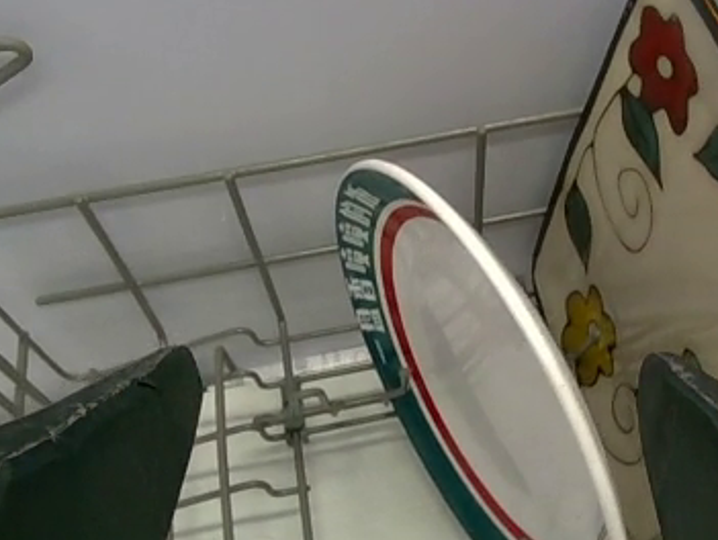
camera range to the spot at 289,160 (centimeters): 34.4
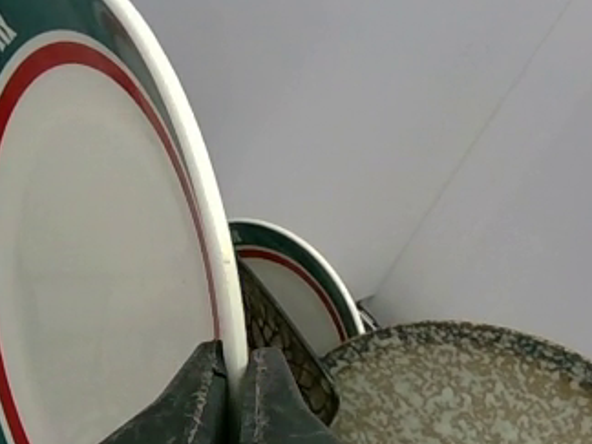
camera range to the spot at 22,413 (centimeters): 24.9
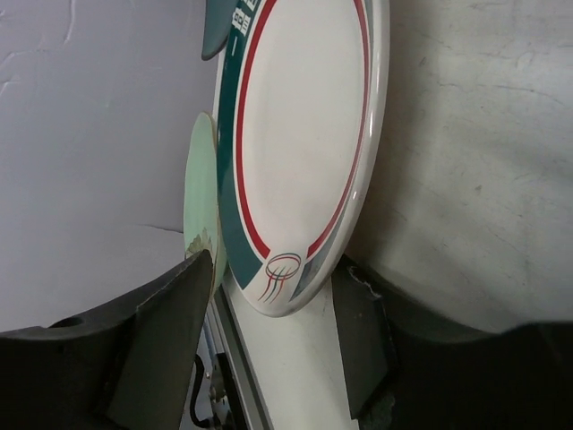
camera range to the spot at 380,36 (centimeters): 9.5
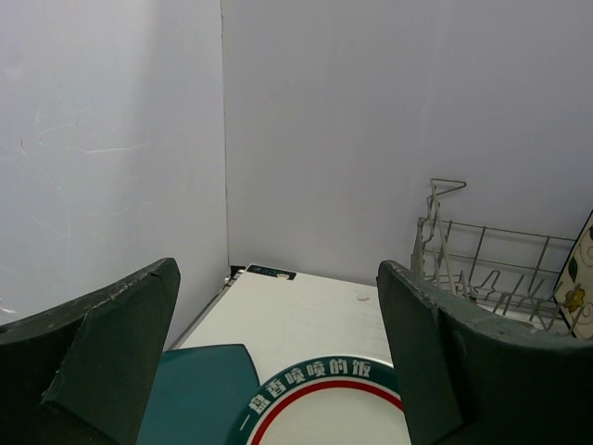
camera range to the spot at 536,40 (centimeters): 55.9
